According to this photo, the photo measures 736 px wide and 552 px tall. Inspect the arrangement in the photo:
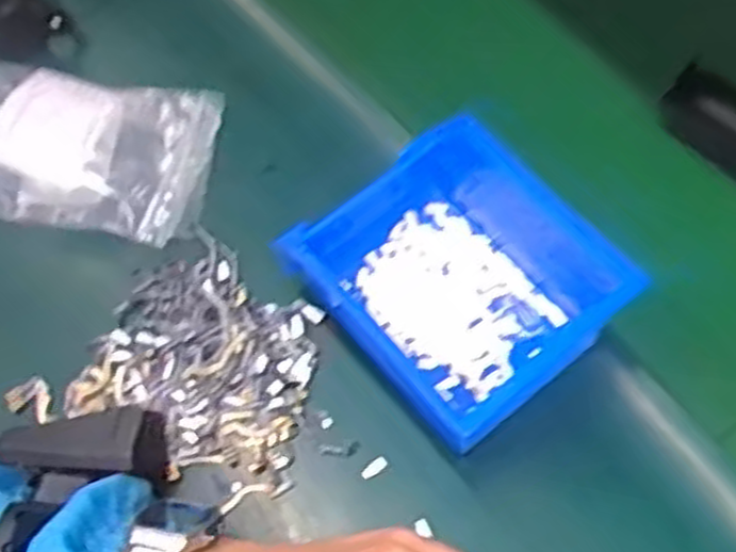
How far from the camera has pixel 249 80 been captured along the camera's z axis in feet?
1.87

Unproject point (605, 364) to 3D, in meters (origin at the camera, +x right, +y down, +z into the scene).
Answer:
(0.116, 0.044, 0.418)

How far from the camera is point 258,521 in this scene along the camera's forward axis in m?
0.39

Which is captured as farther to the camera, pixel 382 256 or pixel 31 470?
pixel 382 256

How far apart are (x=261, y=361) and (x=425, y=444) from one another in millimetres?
90

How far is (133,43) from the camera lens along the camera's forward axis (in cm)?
54.7

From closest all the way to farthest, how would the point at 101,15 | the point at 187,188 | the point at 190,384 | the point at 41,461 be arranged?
the point at 41,461 → the point at 190,384 → the point at 187,188 → the point at 101,15

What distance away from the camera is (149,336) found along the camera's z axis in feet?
1.41

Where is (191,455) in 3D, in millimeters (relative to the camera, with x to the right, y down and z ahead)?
(-85, 86, 406)

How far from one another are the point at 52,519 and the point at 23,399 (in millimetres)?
113

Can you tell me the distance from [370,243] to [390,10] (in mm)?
1001

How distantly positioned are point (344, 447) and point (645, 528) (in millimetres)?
142

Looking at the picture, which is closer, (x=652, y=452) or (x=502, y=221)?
(x=652, y=452)

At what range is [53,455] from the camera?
1.224 ft

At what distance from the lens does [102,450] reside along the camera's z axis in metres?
0.37

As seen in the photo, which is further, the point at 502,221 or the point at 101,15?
the point at 101,15

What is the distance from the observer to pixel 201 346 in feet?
1.39

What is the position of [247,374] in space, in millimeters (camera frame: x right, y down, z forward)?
(-60, 49, 420)

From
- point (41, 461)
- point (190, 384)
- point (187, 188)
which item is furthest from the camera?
point (187, 188)

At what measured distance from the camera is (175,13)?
1.725 feet

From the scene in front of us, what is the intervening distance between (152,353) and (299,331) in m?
0.07

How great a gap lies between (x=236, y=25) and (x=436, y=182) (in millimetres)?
179

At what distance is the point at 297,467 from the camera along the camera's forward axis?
403mm
